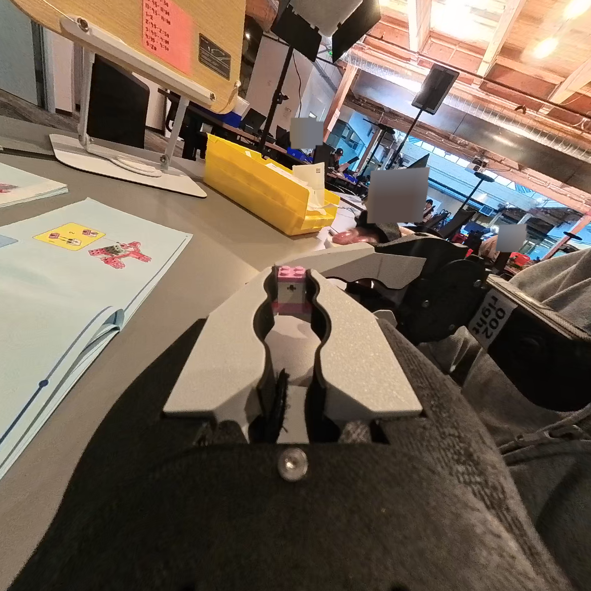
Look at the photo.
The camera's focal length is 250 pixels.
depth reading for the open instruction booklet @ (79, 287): 7 inches
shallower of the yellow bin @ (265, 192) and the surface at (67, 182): The surface at (67, 182)
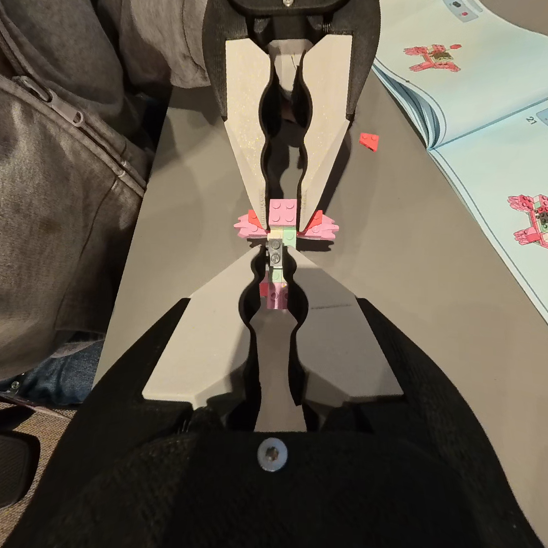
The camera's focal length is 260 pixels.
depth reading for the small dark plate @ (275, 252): 6 inches
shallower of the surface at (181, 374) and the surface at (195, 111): The surface at (181, 374)
